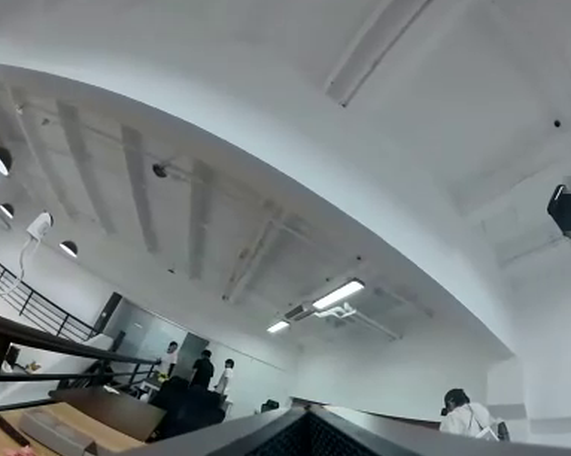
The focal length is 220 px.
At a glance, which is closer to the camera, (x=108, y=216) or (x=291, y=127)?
(x=291, y=127)

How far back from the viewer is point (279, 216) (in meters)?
3.17

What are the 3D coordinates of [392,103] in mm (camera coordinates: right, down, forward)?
(884, -1117, 1812)

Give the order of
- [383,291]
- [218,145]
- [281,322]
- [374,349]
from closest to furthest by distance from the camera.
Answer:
[218,145] < [383,291] < [374,349] < [281,322]

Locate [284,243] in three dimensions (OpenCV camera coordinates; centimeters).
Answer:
(-2.5, 24.9, 366.3)

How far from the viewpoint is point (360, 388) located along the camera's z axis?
319.7 cm

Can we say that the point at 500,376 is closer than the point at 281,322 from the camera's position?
Yes

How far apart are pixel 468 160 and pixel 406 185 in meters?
0.83

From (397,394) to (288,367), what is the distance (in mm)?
3716

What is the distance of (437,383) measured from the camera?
2.06 m

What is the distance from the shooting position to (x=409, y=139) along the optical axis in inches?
76.54

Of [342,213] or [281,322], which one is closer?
[342,213]

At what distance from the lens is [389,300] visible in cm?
321.7

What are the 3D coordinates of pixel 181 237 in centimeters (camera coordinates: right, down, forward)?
(-240.7, 14.7, 505.6)

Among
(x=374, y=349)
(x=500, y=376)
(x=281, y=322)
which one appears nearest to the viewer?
(x=500, y=376)

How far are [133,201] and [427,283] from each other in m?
5.36

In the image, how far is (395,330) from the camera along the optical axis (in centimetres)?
332.3

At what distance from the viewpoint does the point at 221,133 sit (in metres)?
1.13

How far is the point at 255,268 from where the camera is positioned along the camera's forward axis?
172.02 inches

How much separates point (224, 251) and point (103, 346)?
361.0cm

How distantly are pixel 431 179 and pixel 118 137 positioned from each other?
4434 mm

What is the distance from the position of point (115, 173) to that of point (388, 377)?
6.25 metres

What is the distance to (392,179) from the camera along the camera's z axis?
5.317 ft
